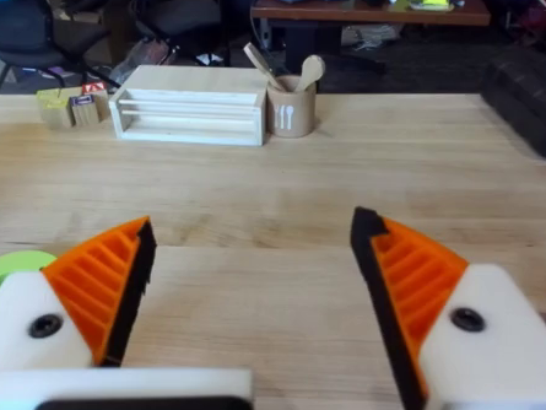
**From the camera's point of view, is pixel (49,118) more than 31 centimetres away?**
yes

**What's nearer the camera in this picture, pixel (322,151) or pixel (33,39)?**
pixel (322,151)

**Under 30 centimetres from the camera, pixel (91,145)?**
no

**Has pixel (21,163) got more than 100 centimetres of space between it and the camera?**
no

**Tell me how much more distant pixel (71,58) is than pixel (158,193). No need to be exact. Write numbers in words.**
one hundred fifty-four centimetres

